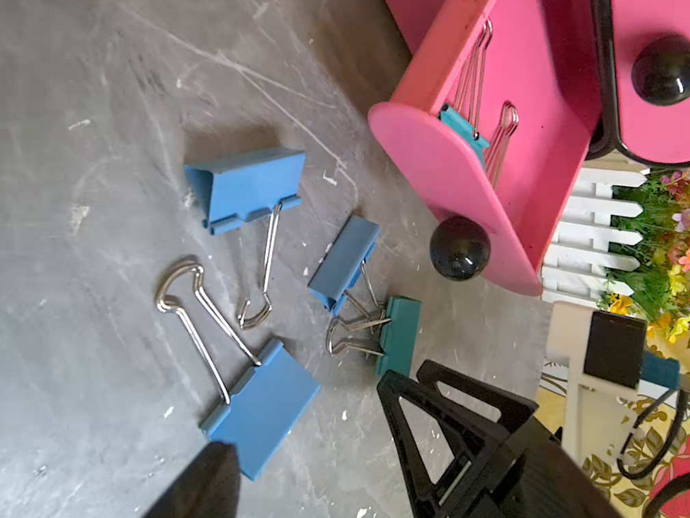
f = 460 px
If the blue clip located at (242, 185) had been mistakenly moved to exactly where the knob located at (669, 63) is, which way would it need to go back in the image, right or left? Left
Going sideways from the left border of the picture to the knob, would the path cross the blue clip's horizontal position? Yes
